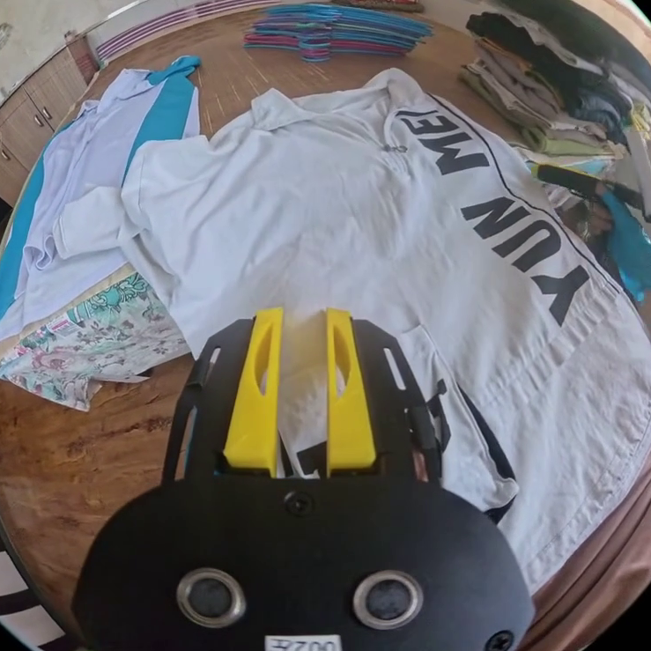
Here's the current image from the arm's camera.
Prompt: The spot at pixel (297, 518) — depth? No need to be exact.
Response: 0.05 m.

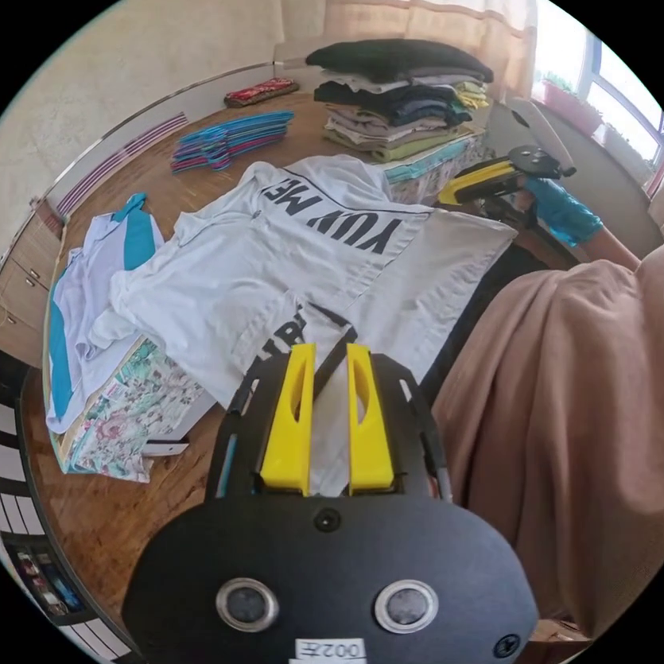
Prompt: The spot at pixel (274, 234) — depth? No need to be exact.
Response: 0.36 m.

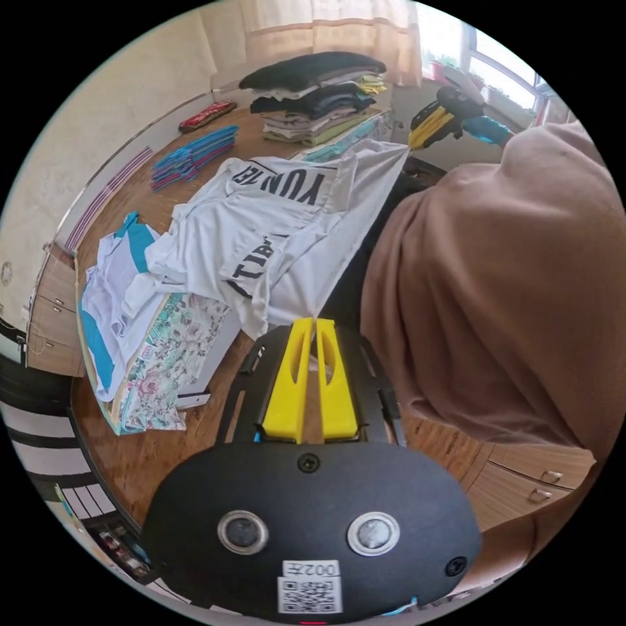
Prompt: The spot at pixel (428, 359) — depth? No need to be exact.
Response: 0.15 m.

